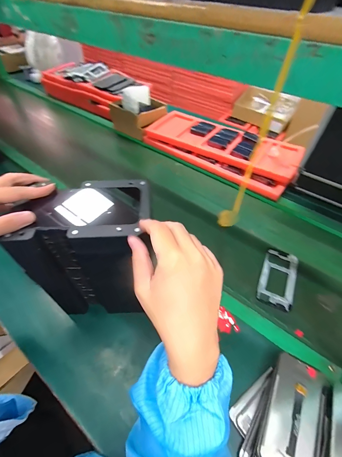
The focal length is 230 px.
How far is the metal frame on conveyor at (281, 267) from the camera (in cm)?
54.4
